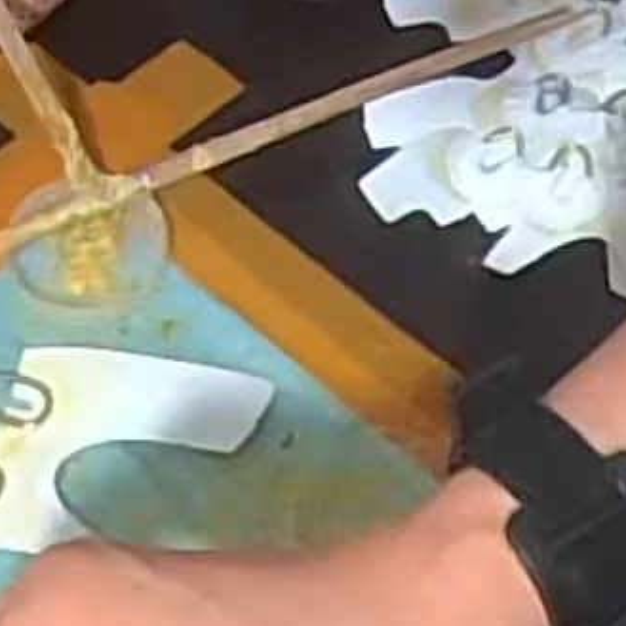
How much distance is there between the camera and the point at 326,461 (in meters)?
0.520

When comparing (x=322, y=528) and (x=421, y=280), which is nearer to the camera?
(x=322, y=528)

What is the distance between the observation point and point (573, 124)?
591 millimetres

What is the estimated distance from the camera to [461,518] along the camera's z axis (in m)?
0.313

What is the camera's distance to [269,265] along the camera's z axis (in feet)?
1.846

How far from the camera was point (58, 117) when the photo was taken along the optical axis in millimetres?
544

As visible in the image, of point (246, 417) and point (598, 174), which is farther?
point (598, 174)

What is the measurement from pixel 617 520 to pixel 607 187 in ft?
0.945

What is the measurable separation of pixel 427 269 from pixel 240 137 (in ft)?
0.301

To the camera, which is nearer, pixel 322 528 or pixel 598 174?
pixel 322 528

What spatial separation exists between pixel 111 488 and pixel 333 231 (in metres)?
0.142

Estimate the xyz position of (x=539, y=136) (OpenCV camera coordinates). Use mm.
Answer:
(93, -74, 586)

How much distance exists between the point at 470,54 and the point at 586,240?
3.82 inches

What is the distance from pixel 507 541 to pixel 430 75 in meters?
0.322

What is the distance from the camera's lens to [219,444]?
51.8 cm

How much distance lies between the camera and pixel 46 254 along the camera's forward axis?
1.812ft

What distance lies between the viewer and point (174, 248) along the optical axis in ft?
1.833

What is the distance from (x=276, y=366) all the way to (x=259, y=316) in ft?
0.075

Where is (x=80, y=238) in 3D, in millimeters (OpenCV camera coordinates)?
(-94, -30, 555)

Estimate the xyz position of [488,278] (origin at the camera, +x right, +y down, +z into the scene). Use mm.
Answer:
(69, -14, 563)

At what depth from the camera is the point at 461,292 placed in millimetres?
560
